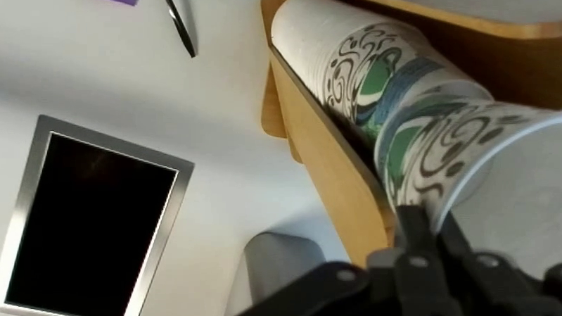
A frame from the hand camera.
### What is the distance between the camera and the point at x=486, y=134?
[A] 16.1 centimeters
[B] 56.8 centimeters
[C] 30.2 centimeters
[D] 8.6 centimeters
A

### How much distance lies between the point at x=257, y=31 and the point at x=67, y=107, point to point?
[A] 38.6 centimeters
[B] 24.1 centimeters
B

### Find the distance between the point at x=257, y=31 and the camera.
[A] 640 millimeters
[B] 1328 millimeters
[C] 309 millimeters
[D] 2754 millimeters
A

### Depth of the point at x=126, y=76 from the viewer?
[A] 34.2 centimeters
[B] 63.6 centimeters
B

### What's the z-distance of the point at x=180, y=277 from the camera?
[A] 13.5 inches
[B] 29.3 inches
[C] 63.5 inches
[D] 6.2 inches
B

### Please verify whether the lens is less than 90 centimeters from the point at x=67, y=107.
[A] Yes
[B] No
A

